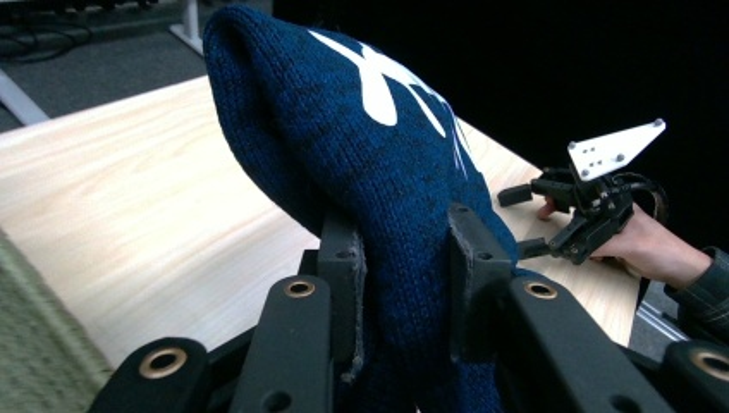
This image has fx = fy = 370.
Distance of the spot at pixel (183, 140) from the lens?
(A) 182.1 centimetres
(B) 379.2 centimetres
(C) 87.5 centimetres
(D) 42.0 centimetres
(D)
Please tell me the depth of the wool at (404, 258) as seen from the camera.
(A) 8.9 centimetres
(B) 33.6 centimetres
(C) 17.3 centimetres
(A)
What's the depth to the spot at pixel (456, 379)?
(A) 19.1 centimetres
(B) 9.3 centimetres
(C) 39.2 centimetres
(B)
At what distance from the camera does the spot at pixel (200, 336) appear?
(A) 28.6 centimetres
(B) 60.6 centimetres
(A)
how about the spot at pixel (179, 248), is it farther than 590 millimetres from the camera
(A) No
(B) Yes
(A)
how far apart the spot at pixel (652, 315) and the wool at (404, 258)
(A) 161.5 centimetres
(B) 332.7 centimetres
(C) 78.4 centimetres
(A)
